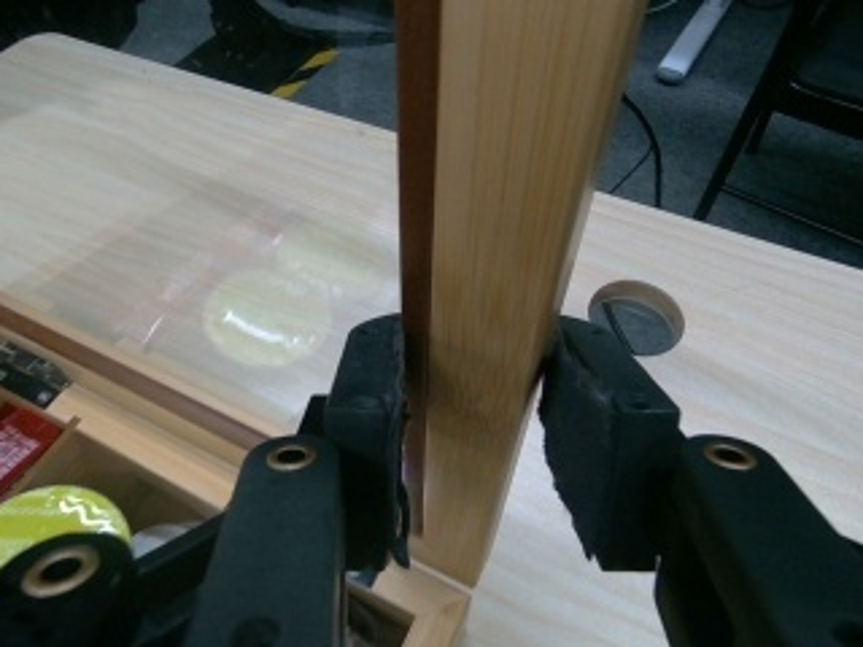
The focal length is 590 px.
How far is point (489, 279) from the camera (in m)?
0.08
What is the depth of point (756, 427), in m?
0.28
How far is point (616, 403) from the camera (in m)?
0.07
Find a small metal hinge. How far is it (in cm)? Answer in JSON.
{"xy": [25, 373], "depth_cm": 22.0}
